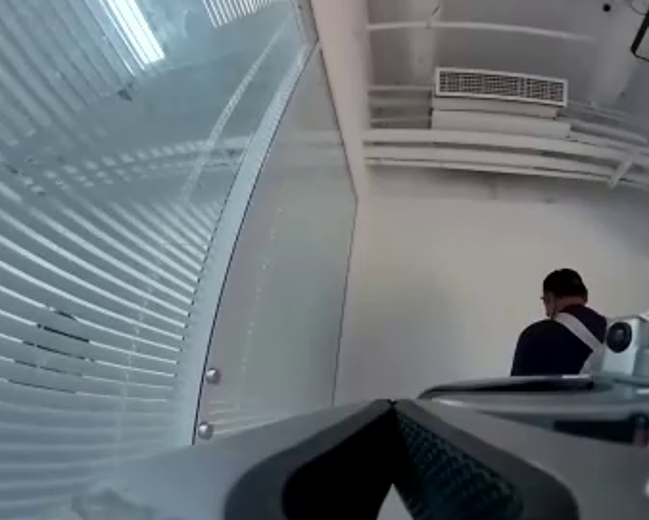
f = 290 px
In the depth comparison of the surface at (408, 12) and the surface at (306, 4), the closer one is the surface at (306, 4).
The surface at (386, 70) sits 1.84 m from the camera.
The surface at (154, 317) has a depth from the camera of 0.47 m.
From the look of it, the surface at (383, 41) is 1.65 m from the camera.
The distance between the lens and the surface at (500, 235) is 1.77 m.
In camera coordinates, the surface at (540, 23) has a depth of 1.19 m.
The surface at (383, 41) and the surface at (306, 4) sit about 1.11 m from each other.
Going straight from the surface at (386, 70) to the surface at (408, 12) covers 0.45 m.
